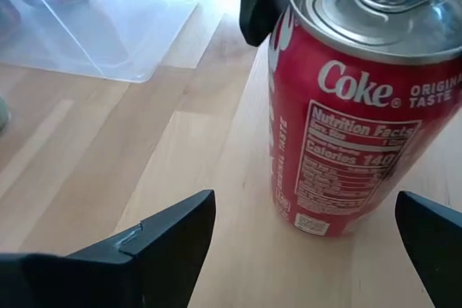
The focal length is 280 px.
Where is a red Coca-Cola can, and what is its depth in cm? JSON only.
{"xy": [375, 57], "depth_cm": 6.8}
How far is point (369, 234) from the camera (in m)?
0.164
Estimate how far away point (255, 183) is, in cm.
18.1
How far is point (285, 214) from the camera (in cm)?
15.2
